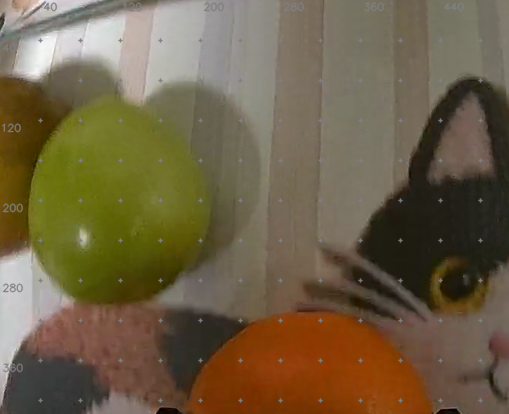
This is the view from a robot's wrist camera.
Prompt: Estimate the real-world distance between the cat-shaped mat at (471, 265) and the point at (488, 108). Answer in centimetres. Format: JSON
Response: {"estimate_cm": 4.9}

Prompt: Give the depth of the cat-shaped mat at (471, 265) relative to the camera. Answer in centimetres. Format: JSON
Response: {"estimate_cm": 12.6}

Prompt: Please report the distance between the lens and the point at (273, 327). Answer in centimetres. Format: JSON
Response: {"estimate_cm": 10.8}

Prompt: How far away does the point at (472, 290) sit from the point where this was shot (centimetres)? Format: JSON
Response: {"estimate_cm": 12.5}

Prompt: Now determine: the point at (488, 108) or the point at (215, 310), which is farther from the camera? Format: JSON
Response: {"estimate": "point at (215, 310)"}

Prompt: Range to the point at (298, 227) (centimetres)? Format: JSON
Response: {"estimate_cm": 14.5}

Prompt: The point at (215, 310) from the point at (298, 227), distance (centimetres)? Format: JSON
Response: {"estimate_cm": 3.8}

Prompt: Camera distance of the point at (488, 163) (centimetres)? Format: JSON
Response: {"estimate_cm": 12.8}

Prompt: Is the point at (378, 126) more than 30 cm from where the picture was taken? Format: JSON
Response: {"estimate": false}

